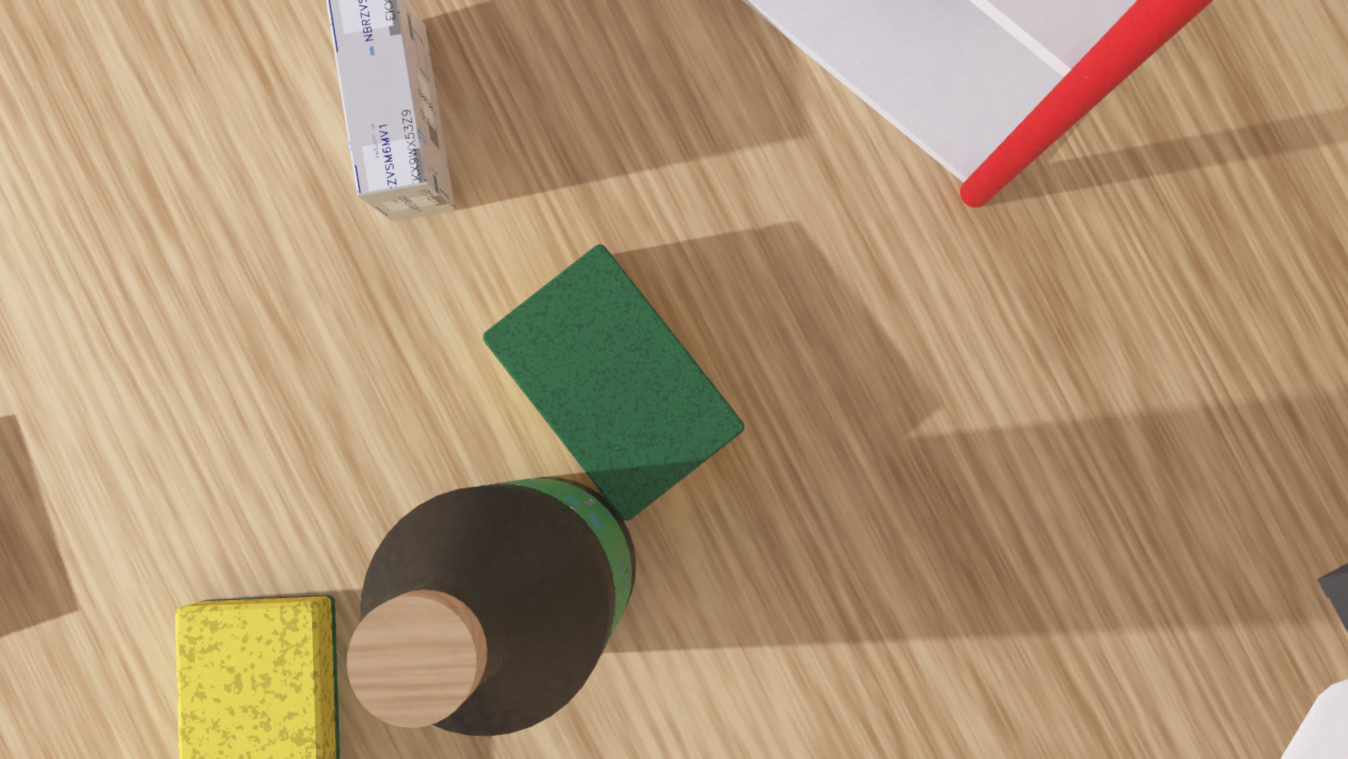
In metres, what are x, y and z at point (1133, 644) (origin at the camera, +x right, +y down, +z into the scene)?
(0.194, 0.112, 0.647)

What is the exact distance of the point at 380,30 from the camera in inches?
23.55

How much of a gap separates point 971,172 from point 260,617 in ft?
1.140

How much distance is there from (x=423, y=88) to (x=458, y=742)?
10.80 inches

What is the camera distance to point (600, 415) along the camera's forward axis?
62.0cm

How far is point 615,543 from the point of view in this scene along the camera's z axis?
21.95 inches

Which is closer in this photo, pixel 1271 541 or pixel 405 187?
pixel 405 187

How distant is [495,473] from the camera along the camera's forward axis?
0.656m

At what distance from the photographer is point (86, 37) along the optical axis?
2.194 ft

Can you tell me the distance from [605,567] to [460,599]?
0.112m

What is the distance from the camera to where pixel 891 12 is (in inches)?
25.67

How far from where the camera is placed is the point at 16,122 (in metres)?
0.668

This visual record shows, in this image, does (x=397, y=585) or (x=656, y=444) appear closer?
(x=397, y=585)

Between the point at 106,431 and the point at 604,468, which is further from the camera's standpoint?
the point at 106,431

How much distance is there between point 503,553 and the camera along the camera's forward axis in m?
0.432

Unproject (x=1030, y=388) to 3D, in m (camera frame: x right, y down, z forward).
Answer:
(0.152, 0.004, 0.653)

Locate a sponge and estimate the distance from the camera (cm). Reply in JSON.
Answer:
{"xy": [613, 382], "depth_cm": 62.1}

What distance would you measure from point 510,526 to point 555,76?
0.277 m

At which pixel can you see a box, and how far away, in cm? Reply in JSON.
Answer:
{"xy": [390, 107], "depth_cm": 59.7}
